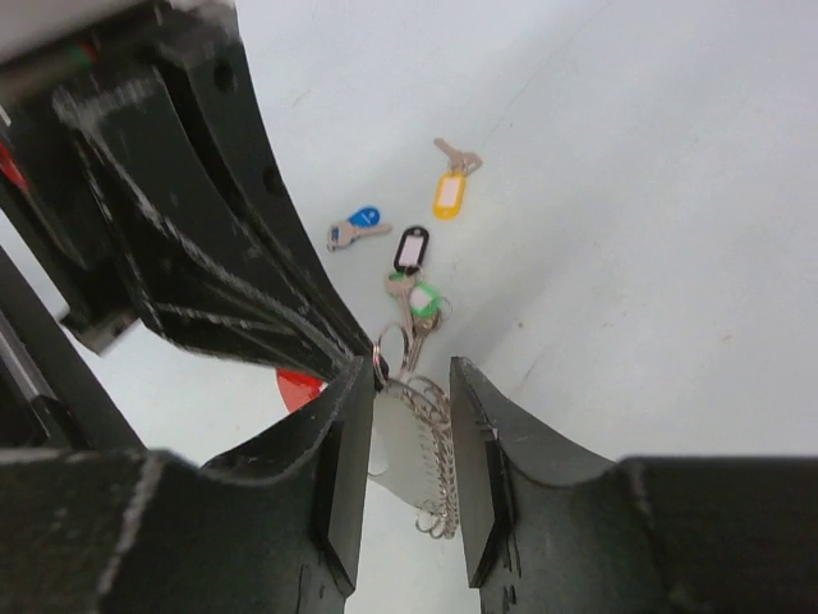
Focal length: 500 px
Operator: In the camera image, which side of the blue key at x=367, y=216 is the gripper on: left or right?
Robot: Right
Operator: Need to move the gripper away from the yellow-tagged key at x=453, y=182 — which way sideways should it go?
Robot: Left
Operator: Moving the gripper 130 mm ahead, are its fingertips carried past the blue key at x=367, y=216? Yes or no?
Robot: No
